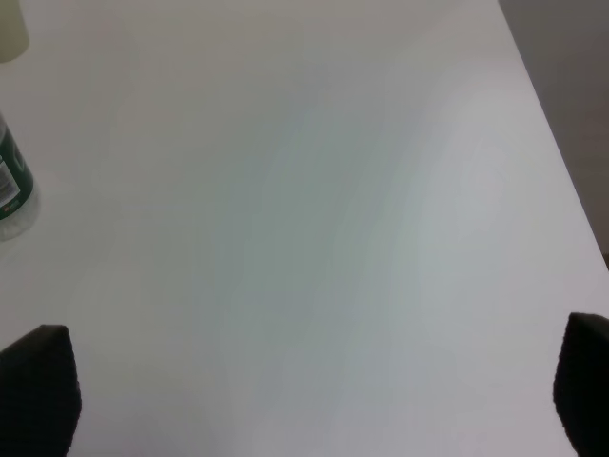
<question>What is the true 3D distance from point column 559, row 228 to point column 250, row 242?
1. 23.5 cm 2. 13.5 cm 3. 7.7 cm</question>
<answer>1.</answer>
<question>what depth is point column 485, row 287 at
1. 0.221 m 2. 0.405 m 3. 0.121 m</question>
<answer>2.</answer>
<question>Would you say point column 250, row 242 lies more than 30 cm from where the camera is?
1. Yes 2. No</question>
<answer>1.</answer>
